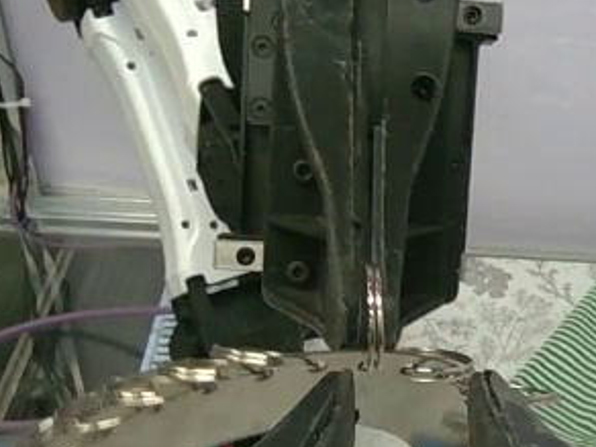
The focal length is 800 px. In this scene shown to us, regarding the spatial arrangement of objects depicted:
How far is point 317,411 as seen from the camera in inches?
4.67

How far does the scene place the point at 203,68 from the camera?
413 millimetres

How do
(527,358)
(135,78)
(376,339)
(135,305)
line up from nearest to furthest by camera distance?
(376,339) → (135,78) → (527,358) → (135,305)

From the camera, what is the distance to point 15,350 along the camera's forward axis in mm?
715

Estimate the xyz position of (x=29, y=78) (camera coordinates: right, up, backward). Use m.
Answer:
(-0.252, 0.136, -0.820)

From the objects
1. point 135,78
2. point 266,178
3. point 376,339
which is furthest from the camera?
point 135,78

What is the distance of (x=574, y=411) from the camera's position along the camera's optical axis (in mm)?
627

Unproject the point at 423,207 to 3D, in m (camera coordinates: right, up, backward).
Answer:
(0.038, 0.005, -0.236)

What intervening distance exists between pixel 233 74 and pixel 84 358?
0.404 metres

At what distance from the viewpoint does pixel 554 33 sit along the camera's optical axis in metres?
0.748

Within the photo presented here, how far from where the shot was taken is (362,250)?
182mm

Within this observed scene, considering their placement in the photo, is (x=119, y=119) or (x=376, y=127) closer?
(x=376, y=127)

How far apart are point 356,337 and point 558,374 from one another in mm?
550

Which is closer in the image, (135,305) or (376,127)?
(376,127)

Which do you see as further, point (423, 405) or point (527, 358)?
point (527, 358)

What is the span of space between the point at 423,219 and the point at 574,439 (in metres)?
0.434

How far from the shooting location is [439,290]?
0.242 m

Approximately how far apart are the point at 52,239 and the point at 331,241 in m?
0.725

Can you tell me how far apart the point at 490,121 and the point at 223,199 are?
484mm

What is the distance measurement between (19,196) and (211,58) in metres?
0.504

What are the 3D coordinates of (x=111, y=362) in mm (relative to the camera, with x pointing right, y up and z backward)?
(-158, -120, -706)

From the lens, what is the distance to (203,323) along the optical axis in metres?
0.527

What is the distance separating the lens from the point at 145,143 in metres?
0.545
